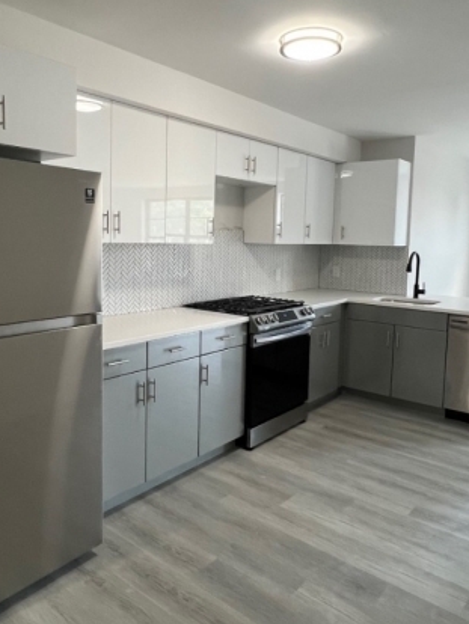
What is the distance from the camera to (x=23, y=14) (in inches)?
88.8

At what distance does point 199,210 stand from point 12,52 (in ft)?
5.17

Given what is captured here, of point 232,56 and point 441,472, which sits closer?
point 232,56

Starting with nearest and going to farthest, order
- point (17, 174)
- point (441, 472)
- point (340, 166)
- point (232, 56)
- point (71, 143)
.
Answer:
point (17, 174)
point (71, 143)
point (232, 56)
point (441, 472)
point (340, 166)

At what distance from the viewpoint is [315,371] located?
431cm

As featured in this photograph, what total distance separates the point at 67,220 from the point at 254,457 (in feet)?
7.06

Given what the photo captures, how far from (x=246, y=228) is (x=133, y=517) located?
249cm

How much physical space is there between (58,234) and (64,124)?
23.2 inches

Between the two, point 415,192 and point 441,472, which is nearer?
point 441,472

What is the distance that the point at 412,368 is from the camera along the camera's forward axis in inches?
173

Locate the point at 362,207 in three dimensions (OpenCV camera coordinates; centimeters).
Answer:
(123, -102, 477)

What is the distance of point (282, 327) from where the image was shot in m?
3.63

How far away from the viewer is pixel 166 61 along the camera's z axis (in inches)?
113

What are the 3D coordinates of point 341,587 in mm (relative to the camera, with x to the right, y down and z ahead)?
(460, 1184, 2245)

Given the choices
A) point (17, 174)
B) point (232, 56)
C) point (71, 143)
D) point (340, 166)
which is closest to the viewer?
point (17, 174)

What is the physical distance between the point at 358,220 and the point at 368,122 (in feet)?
3.03

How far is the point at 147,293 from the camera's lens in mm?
3513

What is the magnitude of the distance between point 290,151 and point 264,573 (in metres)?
3.21

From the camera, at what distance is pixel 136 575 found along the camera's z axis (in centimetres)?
225

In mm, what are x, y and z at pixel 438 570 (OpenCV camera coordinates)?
(926, 1173, 2378)

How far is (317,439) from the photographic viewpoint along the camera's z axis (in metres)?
3.80

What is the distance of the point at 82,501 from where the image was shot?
2234 millimetres

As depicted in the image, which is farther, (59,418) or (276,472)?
(276,472)
